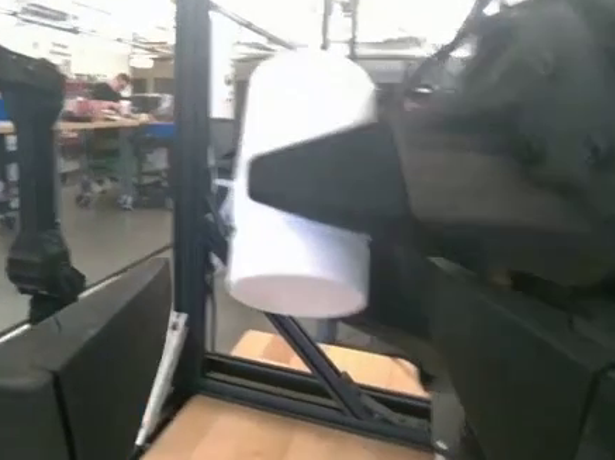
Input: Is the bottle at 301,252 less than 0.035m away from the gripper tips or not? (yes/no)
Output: Yes.
